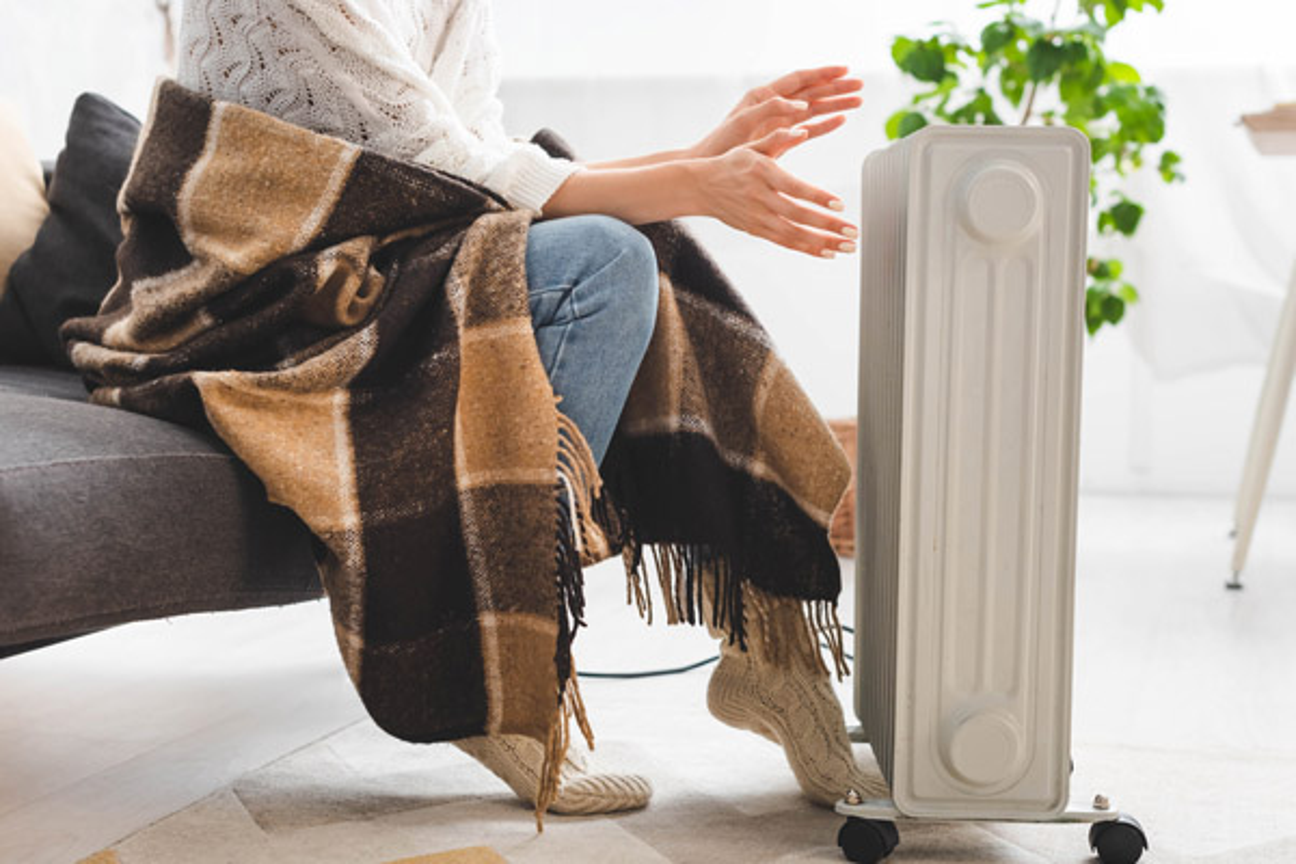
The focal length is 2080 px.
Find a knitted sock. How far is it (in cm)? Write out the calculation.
Pixel: (571, 783)
Edge pixels: (454, 744), (646, 804)
Size in pixels = √((646 - 454)² + (804 - 744)²) = 201 px
Physical size ≈ 16.9 cm
Distance = focal length × physical size / size in pixels = 2080 × 16.9 / 201 = 174.9 cm
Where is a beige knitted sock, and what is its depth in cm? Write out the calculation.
Pixel: (787, 709)
Edge pixels: (703, 582), (862, 795)
Size in pixels = √((862 - 703)² + (795 - 582)²) = 266 px
Physical size ≈ 22.8 cm
Distance = focal length × physical size / size in pixels = 2080 × 22.8 / 266 = 178.3 cm
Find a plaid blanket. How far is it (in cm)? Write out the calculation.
Pixel: (456, 417)
Edge pixels: (119, 204), (839, 664)
Size in pixels = √((839 - 119)² + (664 - 204)²) = 854 px
Physical size ≈ 69.0 cm
Distance = focal length × physical size / size in pixels = 2080 × 69.0 / 854 = 168.1 cm
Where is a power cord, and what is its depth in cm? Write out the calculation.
Pixel: (677, 666)
Edge pixels: (582, 677), (854, 631)
Size in pixels = √((854 - 582)² + (677 - 631)²) = 276 px
Physical size ≈ 30.0 cm
Distance = focal length × physical size / size in pixels = 2080 × 30.0 / 276 = 226.1 cm
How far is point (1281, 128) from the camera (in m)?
2.644
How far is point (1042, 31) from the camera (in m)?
2.952
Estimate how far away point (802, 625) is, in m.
1.785
